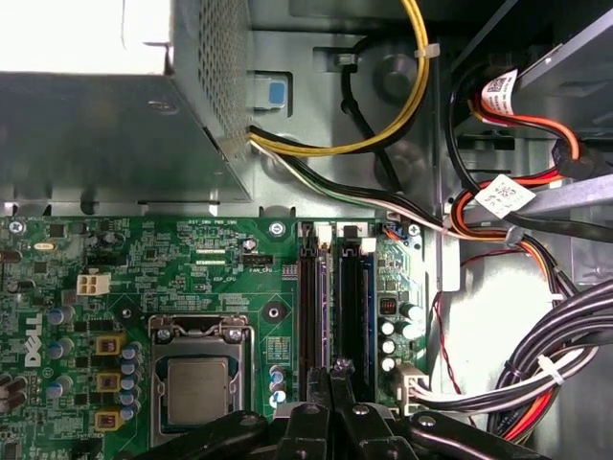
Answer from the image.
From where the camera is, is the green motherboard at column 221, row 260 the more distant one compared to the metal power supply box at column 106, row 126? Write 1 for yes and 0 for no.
1

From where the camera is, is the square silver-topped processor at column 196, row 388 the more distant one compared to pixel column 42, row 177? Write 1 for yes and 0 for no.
1

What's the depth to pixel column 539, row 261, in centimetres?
17.5 cm

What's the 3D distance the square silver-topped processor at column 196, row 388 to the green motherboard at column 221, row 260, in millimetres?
65 mm

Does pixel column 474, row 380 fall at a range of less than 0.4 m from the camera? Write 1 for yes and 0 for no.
1

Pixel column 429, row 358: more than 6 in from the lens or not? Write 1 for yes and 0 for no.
1

